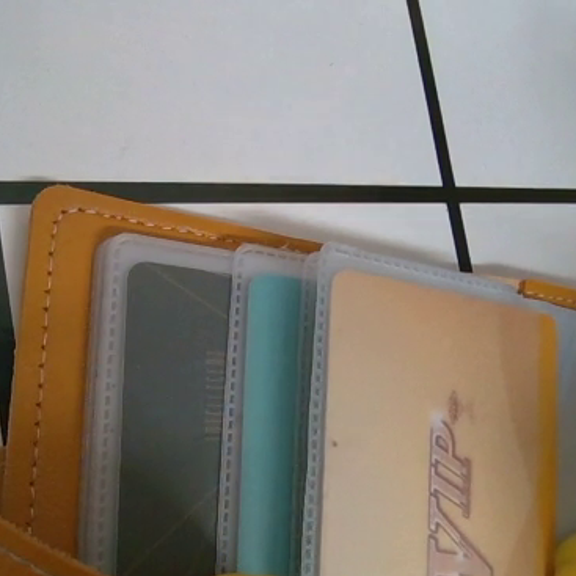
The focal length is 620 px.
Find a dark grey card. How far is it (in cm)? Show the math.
Pixel: (171, 424)
Endpoints: (121, 431), (220, 436)
Size in the image = √((220 - 121)² + (436 - 431)²) = 99 px
Real size ≈ 1.6 cm
Depth = focal length × real size / size in the image = 620 × 1.6 / 99 = 10.0 cm
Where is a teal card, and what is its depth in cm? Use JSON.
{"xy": [273, 424], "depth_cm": 10.4}
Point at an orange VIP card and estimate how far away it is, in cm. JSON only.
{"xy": [430, 471], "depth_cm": 10.6}
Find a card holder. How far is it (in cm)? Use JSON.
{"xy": [54, 316], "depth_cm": 9.7}
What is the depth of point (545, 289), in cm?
13.5
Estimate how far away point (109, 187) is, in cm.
10.7
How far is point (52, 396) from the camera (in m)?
0.095
